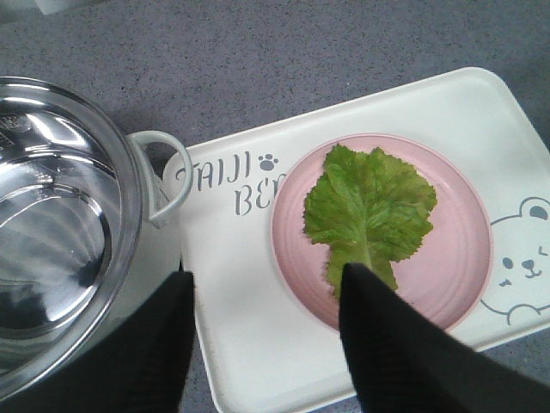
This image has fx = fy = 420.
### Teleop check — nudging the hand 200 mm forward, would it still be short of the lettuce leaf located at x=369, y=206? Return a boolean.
True

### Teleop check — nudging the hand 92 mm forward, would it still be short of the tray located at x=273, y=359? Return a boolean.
True

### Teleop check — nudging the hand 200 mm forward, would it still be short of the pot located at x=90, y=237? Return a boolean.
True

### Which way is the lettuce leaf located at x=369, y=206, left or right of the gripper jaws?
Right.

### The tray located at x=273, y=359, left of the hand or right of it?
Right.

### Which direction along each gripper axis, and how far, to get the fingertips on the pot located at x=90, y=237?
Left: 0.153 m, down: 0.111 m, forward: 0.243 m.

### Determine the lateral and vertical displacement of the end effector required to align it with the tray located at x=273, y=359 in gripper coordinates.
Right: 0.011 m, down: 0.198 m.

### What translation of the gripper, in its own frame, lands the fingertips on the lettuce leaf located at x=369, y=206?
Right: 0.103 m, down: 0.090 m, forward: 0.259 m.

